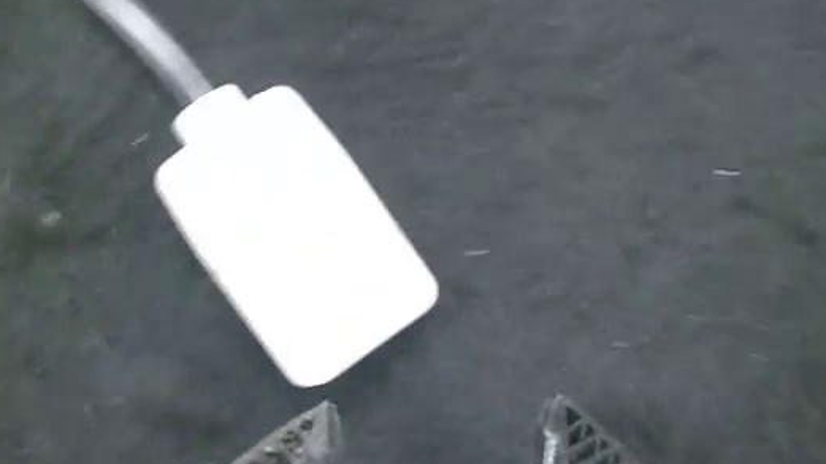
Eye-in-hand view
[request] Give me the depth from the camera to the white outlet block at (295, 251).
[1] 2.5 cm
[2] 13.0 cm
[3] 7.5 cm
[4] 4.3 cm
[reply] [2] 13.0 cm
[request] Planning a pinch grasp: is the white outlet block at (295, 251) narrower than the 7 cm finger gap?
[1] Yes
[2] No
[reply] [1] Yes
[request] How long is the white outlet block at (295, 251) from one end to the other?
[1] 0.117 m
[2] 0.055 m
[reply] [2] 0.055 m
